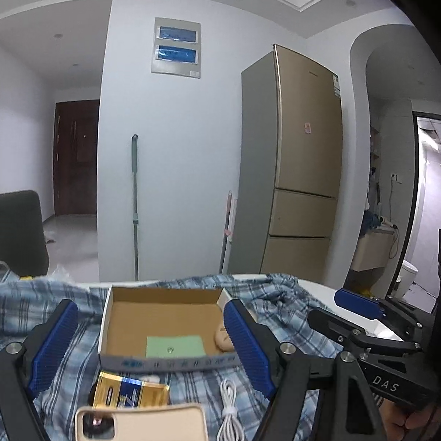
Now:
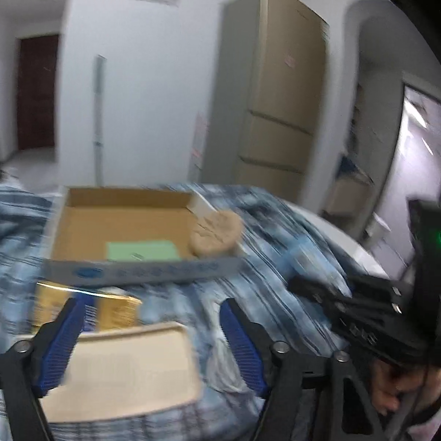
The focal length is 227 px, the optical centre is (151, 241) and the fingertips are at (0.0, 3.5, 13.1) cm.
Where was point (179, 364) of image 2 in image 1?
[196, 431]
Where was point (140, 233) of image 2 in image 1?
[174, 328]
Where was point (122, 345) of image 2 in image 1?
[154, 418]
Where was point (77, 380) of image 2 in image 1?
[120, 439]
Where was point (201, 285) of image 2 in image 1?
[222, 373]
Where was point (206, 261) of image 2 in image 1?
[227, 355]
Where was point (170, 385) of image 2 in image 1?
out of view
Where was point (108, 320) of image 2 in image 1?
[147, 401]
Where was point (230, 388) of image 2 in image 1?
out of view
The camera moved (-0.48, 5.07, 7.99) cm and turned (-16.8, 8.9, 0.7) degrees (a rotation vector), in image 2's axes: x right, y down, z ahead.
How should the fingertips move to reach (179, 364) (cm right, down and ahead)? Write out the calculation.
In image 1: (196, 431)
Lens distortion: too large to triangulate
Depth ~ 16.8 cm
Right of the camera ~ 2.3 cm
Down from the camera ~ 10.2 cm
From the fingertips = (right, down, depth) - fingertips = (2.3, 10.2, 16.8) - (0.0, 3.5, 13.1) = (2.3, 6.7, 3.7) cm
Is that point where the fingertips would close? no
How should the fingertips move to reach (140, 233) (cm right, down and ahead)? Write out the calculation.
In image 1: (174, 328)
Lens distortion: too large to triangulate
Depth ~ 35.2 cm
Right of the camera = (x - centre x) * depth / focal length = (140 - 151) * 35.2 / 227 = -1.7 cm
Down from the camera = (y - centre y) * depth / focal length = (233 - 241) * 35.2 / 227 = -1.2 cm
From the fingertips = (right, down, depth) - fingertips = (-1.7, -1.2, 35.2) - (0.0, 3.5, 13.1) = (-1.7, -4.7, 22.1) cm
Is that point where the fingertips would close? no
